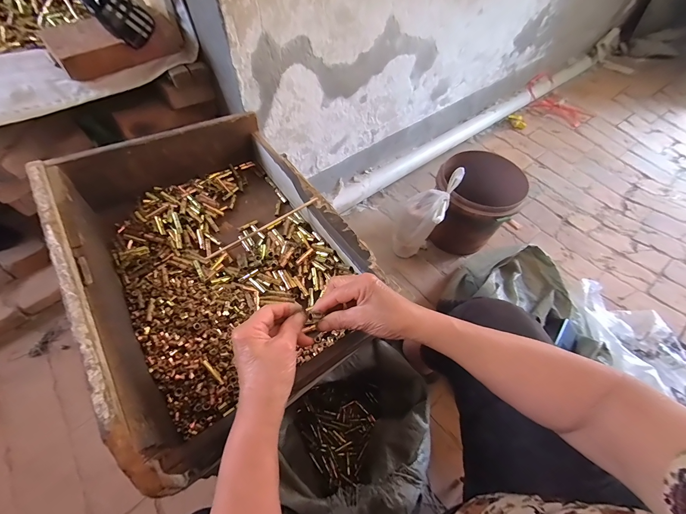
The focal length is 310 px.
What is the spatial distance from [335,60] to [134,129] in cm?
50.8

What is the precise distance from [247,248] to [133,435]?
12.54 inches

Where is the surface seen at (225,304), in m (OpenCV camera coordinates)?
(-0.179, 0.072, 0.465)

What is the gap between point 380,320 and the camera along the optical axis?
0.353m

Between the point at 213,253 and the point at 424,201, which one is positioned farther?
the point at 424,201

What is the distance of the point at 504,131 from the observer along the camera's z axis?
4.747 ft

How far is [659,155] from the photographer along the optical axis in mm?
1495

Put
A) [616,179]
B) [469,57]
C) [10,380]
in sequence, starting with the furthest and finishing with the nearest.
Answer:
[616,179]
[469,57]
[10,380]

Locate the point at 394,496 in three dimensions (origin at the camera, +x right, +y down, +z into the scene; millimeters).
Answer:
(84, 394, 503)

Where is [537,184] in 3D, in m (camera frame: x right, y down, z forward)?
(0.807, -0.299, 1.266)

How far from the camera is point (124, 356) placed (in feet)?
1.127

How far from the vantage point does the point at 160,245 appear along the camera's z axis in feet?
1.722

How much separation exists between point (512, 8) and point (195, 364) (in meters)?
1.379

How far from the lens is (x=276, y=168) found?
591 mm

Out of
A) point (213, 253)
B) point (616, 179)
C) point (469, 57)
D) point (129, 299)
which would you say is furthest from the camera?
point (616, 179)

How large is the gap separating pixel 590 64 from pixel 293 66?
6.350 ft

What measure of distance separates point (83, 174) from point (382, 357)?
620 mm

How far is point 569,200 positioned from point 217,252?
1.381 meters

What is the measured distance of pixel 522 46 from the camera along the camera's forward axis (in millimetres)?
1270

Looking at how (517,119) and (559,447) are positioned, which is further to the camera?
(517,119)

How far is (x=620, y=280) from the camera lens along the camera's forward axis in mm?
1024

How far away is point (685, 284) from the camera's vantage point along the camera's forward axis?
3.284ft

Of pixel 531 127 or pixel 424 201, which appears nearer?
pixel 424 201
